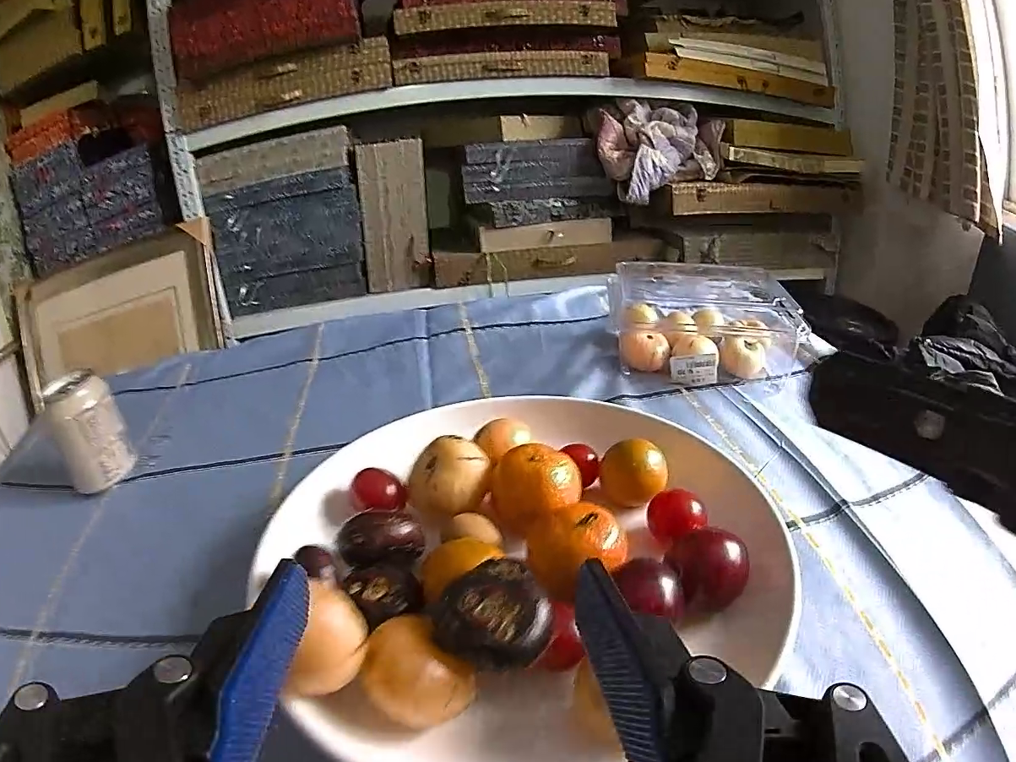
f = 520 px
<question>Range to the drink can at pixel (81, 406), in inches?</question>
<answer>about 12.8 inches</answer>
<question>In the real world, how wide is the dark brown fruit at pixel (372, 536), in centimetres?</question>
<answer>about 2.4 centimetres</answer>
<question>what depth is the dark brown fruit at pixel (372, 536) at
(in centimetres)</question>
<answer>about 23.5 centimetres</answer>
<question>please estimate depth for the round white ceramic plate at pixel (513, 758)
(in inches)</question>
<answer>about 6.5 inches</answer>
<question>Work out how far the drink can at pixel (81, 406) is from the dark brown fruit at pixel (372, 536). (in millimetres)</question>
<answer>about 268 millimetres</answer>
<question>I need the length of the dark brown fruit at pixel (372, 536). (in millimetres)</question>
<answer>about 41 millimetres</answer>
